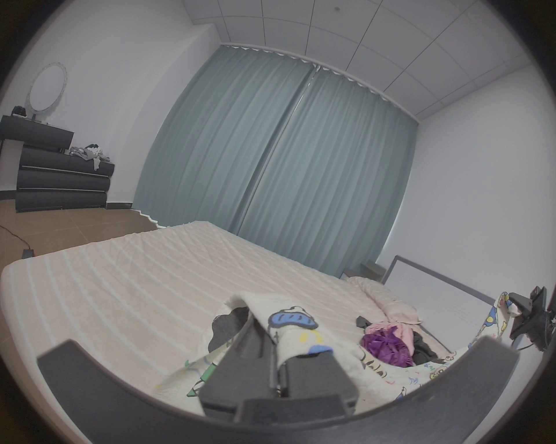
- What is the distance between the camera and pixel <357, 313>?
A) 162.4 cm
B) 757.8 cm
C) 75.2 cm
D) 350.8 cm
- C) 75.2 cm
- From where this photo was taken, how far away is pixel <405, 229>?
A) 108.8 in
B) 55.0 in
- B) 55.0 in
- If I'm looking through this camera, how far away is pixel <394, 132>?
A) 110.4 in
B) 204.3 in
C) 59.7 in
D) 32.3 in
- C) 59.7 in
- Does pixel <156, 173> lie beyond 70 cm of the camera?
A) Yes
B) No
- A) Yes
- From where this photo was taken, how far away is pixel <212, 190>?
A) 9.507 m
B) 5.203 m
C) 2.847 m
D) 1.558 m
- D) 1.558 m
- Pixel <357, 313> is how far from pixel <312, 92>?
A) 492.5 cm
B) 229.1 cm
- B) 229.1 cm
